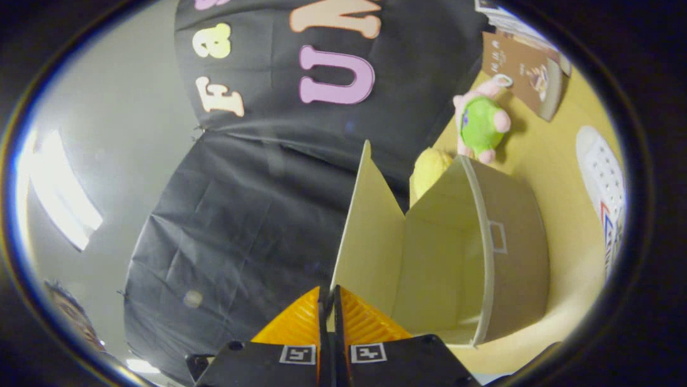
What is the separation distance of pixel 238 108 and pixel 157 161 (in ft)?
2.178

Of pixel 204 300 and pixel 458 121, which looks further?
pixel 204 300

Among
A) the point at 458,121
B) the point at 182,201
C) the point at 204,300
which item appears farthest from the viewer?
the point at 182,201

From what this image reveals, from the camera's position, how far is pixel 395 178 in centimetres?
107.3

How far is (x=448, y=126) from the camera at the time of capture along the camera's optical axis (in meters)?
0.615

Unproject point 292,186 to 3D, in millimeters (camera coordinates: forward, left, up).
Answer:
(978, 245, 39)

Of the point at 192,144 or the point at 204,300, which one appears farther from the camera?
the point at 192,144

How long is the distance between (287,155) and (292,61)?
0.567 metres

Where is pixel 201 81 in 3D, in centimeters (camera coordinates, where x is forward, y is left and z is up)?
(74.4, 73.5, 71.2)

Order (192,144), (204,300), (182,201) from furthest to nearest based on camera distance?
1. (192,144)
2. (182,201)
3. (204,300)

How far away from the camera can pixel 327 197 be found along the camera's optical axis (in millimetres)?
964

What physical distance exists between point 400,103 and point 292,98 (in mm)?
473

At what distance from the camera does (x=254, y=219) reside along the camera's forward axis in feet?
2.887

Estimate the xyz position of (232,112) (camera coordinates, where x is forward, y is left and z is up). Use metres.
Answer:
(0.954, 0.604, 0.533)

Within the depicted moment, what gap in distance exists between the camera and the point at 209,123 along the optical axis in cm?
105.3

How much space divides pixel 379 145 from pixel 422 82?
1.373ft

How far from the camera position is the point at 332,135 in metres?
0.991

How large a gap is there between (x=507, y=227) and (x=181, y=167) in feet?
4.838

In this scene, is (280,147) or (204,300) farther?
(280,147)

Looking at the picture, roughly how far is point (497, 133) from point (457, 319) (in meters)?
0.411

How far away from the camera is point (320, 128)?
3.174 feet

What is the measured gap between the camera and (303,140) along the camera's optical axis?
1062 millimetres

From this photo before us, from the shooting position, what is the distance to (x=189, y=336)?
54.7 cm
